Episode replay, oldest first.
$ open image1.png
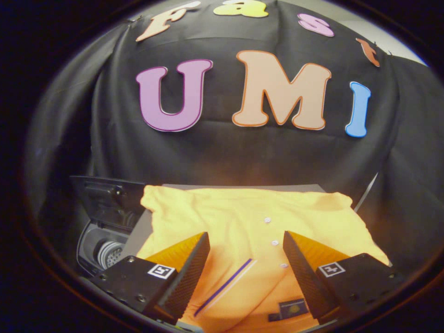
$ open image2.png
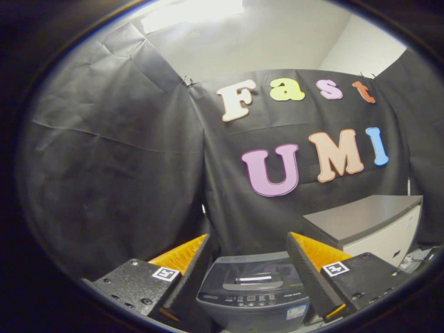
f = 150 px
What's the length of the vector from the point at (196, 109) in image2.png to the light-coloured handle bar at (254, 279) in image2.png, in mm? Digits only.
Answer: 1018
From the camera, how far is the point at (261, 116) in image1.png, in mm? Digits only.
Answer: 454
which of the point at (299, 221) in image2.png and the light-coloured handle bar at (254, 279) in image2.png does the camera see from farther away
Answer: point at (299, 221) in image2.png
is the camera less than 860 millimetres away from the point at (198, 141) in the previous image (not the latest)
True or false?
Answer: True
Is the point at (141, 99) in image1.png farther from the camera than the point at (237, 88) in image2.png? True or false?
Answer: False
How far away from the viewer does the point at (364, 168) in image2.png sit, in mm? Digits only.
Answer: 586
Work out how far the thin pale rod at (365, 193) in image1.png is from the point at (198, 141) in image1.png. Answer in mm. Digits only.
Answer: 961
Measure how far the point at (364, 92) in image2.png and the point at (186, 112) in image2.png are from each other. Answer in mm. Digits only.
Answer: 1326
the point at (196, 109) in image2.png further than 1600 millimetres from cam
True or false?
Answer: False
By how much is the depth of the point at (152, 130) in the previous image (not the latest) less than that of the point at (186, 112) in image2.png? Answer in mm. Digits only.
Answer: 275
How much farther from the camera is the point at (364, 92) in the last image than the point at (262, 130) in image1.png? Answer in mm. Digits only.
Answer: 146
